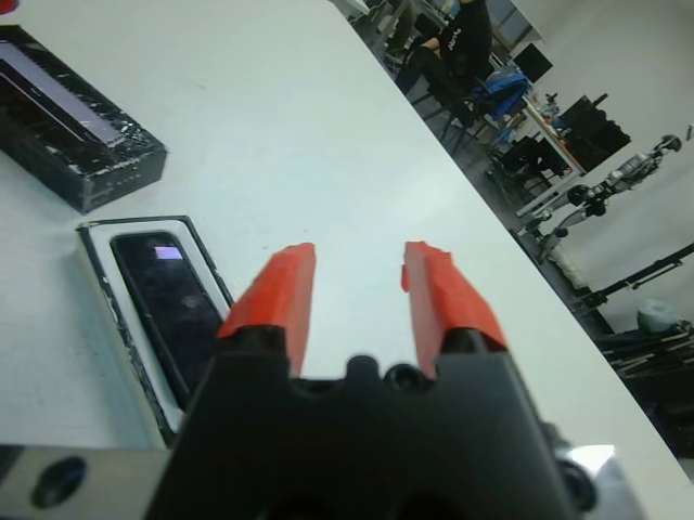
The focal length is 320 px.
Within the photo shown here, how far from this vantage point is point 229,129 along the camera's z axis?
0.27 m

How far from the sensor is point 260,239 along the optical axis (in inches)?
8.91

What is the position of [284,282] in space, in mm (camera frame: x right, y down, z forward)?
(-20, 0, 89)

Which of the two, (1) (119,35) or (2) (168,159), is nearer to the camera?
(2) (168,159)

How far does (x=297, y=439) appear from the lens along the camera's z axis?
4.9 centimetres

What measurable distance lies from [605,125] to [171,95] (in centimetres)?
410.0

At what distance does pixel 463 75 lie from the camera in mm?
2792

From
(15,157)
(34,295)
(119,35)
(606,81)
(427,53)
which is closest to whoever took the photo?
(34,295)

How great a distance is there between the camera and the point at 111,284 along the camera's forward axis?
0.13 metres

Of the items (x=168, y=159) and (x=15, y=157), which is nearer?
(x=15, y=157)

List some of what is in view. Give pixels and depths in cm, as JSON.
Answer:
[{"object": "seated person", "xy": [472, 31], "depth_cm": 256.5}]

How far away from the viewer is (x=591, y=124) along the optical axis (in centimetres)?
319.6

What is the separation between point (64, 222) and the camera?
156 mm

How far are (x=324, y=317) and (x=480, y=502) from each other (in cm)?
18.4

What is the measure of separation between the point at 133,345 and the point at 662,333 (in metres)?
3.28

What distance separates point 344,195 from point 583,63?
4473mm

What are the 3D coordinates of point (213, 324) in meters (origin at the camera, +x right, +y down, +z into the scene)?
(-0.067, 0.021, 0.151)

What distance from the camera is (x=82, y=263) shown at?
0.14 m
